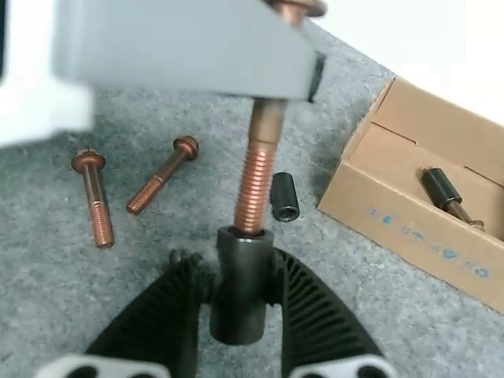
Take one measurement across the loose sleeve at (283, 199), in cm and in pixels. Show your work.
True size ≈ 3.8 cm
Opposite edges: (278, 172), (287, 221)
Size in the image = √((287 − 278)² + (221 − 172)²) = 50 px
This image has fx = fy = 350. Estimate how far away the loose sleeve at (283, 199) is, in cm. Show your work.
Depth = focal length × true size / size in the image = 350 × 3.8 / 50 = 26.6 cm
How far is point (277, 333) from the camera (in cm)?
19.7
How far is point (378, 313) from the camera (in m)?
0.220
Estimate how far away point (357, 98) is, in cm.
38.9
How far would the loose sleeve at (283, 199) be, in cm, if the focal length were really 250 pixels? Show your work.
Depth = focal length × true size / size in the image = 250 × 3.8 / 50 = 19.0 cm
